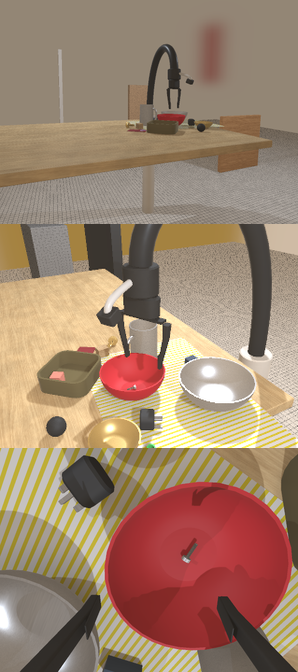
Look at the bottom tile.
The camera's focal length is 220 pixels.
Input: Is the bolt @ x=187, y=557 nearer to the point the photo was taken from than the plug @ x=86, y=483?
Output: no
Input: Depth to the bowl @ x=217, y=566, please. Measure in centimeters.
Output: 24.2 centimeters
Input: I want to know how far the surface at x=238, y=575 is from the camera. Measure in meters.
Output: 0.232 meters
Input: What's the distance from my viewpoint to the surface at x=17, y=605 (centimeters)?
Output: 27.6 centimeters
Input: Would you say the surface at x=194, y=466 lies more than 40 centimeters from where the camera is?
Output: no
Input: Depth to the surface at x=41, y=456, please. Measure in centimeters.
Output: 21.3 centimeters
